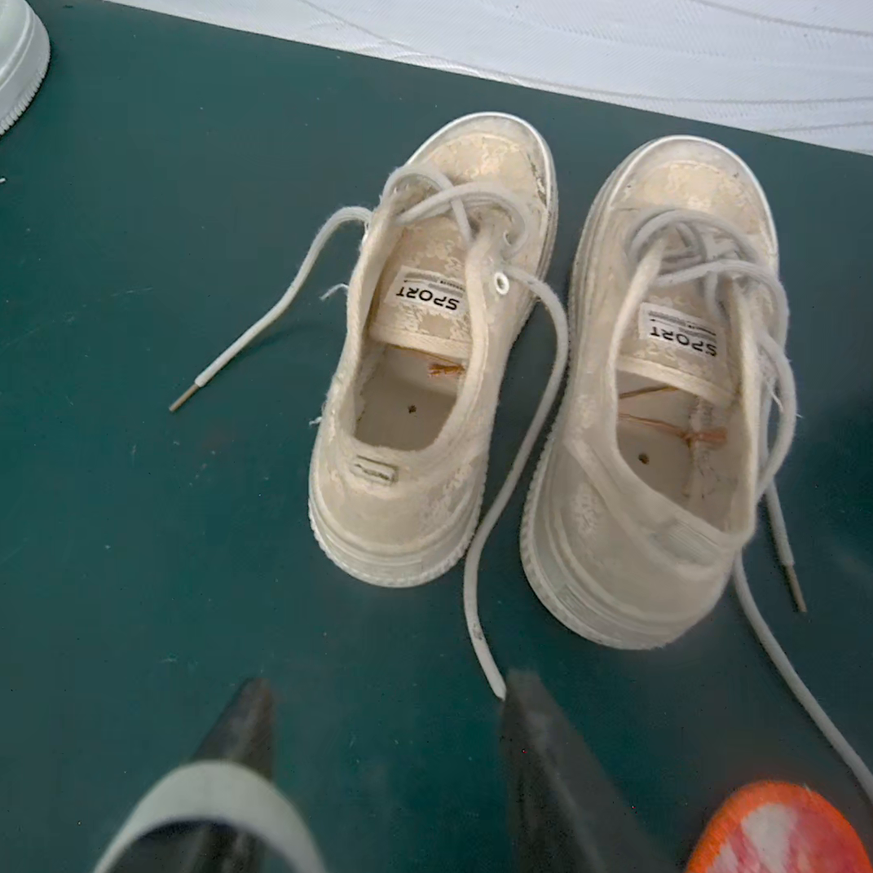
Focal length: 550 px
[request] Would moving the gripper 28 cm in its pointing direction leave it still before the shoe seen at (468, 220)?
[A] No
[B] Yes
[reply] A
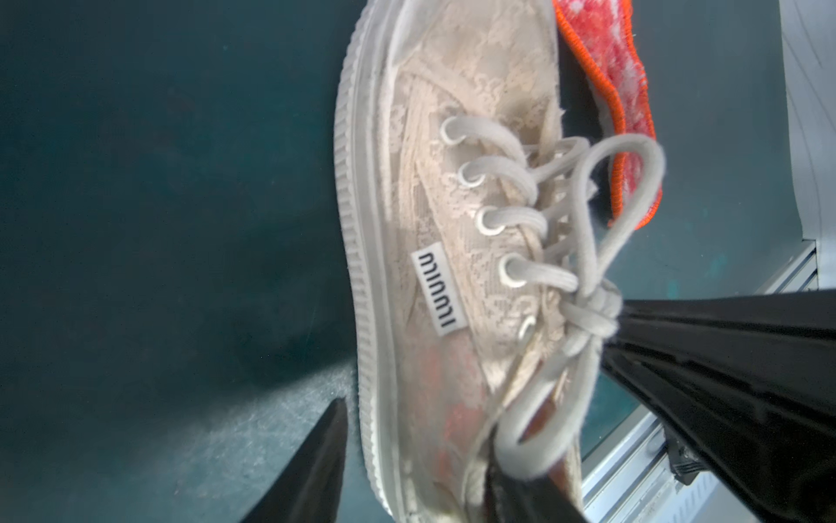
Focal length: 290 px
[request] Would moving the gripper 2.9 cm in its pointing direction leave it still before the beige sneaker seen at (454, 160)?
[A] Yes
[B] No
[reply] A
